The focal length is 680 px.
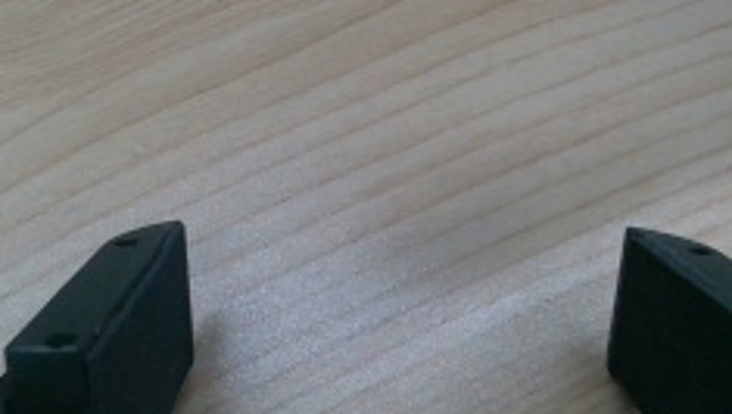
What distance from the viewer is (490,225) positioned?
0.119 metres

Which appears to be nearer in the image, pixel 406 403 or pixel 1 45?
pixel 406 403

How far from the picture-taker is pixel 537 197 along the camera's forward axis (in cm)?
12.3

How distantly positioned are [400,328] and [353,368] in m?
0.010

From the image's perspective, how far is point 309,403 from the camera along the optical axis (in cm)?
10.1

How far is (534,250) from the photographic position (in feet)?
0.384

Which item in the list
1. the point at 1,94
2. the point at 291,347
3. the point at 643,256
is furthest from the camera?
the point at 1,94

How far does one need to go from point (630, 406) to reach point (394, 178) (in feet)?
0.177

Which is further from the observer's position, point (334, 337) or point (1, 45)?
point (1, 45)

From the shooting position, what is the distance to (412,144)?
0.127 meters

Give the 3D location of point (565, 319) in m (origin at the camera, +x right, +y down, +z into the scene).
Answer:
(0.032, 0.018, 0.111)

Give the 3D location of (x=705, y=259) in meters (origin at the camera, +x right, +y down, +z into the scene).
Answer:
(0.040, 0.006, 0.081)

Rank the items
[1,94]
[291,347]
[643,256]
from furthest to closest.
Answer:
1. [1,94]
2. [291,347]
3. [643,256]

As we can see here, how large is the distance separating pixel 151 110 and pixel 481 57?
0.066 metres

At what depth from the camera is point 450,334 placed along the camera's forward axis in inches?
4.26

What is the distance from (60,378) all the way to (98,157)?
0.067 meters

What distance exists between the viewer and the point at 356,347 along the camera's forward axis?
10.6cm

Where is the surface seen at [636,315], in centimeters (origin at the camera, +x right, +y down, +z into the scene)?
(3.4, 1.4, 8.7)

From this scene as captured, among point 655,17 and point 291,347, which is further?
point 655,17

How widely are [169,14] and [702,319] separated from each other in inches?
4.58

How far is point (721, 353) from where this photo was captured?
7.1 centimetres

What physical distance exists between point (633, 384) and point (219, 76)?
0.303 feet

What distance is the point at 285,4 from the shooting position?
14.5 centimetres
